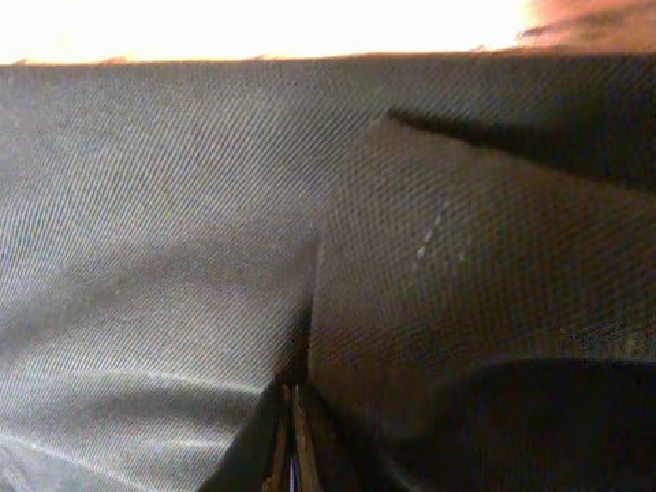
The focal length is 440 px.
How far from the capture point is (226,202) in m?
0.089

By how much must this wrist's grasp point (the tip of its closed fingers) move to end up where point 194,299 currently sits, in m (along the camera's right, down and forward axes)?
(-0.021, -0.022, 0.002)

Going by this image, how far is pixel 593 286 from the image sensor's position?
6.7 centimetres

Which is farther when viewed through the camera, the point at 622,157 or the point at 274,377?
the point at 274,377

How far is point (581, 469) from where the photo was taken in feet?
0.264

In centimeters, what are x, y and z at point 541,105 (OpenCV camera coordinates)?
(3.2, -2.1, 7.0)

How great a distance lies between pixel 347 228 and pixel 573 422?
0.051 m

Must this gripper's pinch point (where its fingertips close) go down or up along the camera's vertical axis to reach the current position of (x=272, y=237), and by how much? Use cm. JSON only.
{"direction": "up", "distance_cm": 3.6}

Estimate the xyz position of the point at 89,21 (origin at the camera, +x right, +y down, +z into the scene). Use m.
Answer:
(-0.052, -0.049, 0.092)

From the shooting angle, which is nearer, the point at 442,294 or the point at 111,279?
the point at 442,294

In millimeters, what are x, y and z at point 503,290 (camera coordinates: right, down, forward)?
(27, 7, 71)

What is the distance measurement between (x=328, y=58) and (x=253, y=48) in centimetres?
1.5

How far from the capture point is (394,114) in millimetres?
77

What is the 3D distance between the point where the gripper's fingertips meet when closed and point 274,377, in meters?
0.007

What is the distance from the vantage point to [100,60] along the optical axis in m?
0.095

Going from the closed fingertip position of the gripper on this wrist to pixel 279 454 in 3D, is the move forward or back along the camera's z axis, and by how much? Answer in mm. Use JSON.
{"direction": "back", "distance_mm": 28}

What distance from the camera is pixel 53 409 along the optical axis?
0.388 feet

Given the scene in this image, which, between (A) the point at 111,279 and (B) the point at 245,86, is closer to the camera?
(B) the point at 245,86

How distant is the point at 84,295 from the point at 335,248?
6.8cm

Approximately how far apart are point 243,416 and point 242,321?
0.024 m

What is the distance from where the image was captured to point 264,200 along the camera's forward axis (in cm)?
8.7

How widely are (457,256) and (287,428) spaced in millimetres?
40

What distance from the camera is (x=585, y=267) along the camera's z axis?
67mm

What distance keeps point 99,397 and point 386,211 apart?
0.092 metres

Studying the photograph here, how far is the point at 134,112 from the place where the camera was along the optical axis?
9.1cm
